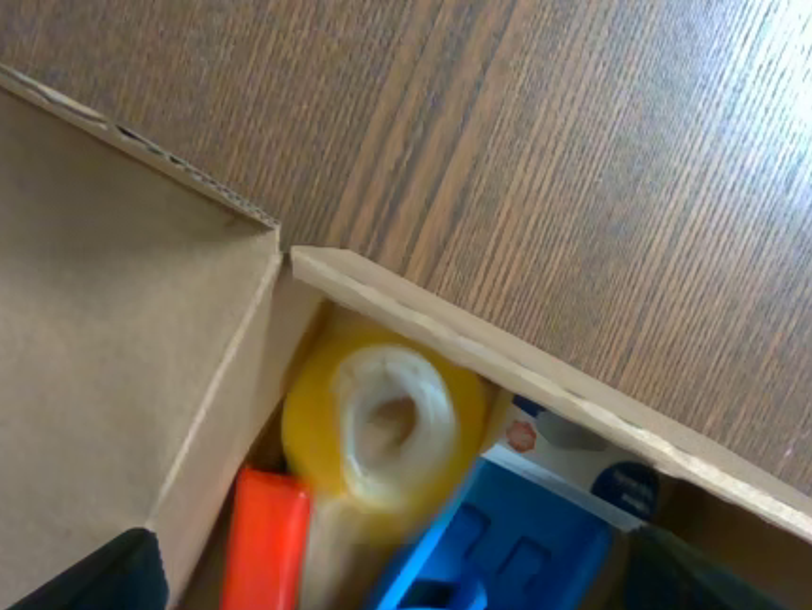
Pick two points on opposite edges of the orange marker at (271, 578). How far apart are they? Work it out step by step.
Real size ≈ 2.1 cm
Edges: (225, 572), (298, 583)
Apparent size = √((298 − 225)² + (583 − 572)²) = 74 px
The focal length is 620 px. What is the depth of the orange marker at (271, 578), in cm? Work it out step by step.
Depth = focal length × real size / apparent size = 620 × 2.1 / 74 = 17.6 cm
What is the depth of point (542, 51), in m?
0.186
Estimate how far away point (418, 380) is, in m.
0.183
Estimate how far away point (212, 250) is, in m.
0.098
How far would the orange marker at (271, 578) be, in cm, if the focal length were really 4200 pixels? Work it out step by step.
Depth = focal length × real size / apparent size = 4200 × 2.1 / 74 = 119.2 cm
